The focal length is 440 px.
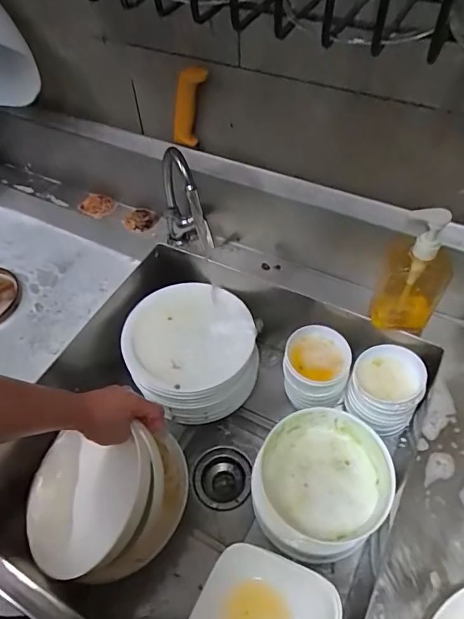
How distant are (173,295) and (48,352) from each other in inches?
9.94

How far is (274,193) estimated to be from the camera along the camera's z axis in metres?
0.74

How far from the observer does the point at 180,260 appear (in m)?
0.86

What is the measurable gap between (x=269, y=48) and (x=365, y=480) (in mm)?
596

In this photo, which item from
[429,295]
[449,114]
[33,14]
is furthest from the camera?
[33,14]

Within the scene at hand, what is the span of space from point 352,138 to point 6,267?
78.0cm

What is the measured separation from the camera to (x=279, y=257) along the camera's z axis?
2.667ft

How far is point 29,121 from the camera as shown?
91.9cm

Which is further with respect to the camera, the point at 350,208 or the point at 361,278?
the point at 361,278

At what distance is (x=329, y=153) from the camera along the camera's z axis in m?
0.67

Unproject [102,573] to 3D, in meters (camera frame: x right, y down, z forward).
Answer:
(-0.184, 0.374, 0.625)

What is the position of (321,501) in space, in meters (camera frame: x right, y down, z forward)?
(0.130, 0.279, 0.643)

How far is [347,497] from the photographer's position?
2.096 ft

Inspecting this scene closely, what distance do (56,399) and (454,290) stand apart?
604 millimetres

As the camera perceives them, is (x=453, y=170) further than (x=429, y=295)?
No

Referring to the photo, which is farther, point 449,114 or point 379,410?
point 379,410

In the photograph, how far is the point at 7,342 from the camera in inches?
33.42

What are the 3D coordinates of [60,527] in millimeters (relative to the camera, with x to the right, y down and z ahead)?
(-267, 340, 689)

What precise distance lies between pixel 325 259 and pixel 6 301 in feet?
2.14

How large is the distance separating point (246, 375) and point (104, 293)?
1.132ft

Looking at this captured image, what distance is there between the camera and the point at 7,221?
1.08 metres

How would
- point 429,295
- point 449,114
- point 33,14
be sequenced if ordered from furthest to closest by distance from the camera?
1. point 33,14
2. point 429,295
3. point 449,114

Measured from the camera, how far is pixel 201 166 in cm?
76.6
